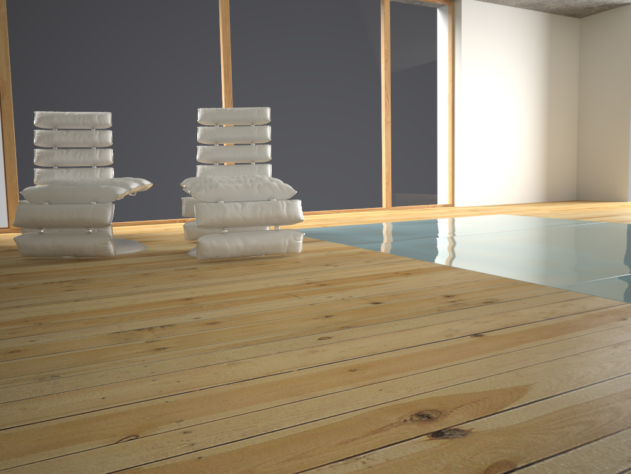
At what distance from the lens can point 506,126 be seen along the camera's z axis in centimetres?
688

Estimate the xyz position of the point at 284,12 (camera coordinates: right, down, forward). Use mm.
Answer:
(-315, -2102, 5532)

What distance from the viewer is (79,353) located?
137 centimetres

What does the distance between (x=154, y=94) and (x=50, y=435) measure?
14.6 feet

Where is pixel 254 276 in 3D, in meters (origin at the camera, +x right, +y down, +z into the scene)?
(-0.26, 0.24, 2.36)

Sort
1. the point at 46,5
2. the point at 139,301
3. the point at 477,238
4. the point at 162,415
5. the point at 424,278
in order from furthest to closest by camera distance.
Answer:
the point at 46,5 → the point at 477,238 → the point at 424,278 → the point at 139,301 → the point at 162,415

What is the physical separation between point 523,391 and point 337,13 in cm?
537

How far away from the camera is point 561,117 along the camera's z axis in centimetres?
733

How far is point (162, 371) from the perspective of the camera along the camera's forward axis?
48.5 inches

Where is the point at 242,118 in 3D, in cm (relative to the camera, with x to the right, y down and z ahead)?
(-57, -79, 427)

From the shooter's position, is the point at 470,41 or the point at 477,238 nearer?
the point at 477,238

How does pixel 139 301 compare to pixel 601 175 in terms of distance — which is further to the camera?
pixel 601 175

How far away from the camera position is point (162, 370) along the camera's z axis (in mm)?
1244

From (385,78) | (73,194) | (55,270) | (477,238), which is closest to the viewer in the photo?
(55,270)

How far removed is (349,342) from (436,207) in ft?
17.7

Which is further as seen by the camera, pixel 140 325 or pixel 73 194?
pixel 73 194

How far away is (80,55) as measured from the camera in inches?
184

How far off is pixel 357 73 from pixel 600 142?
3586 millimetres

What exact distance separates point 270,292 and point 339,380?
0.91 metres

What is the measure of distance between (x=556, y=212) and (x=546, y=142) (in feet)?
6.89

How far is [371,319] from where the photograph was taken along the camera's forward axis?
5.37 feet

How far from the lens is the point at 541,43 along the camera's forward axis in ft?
23.2

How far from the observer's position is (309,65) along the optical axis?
18.7 ft
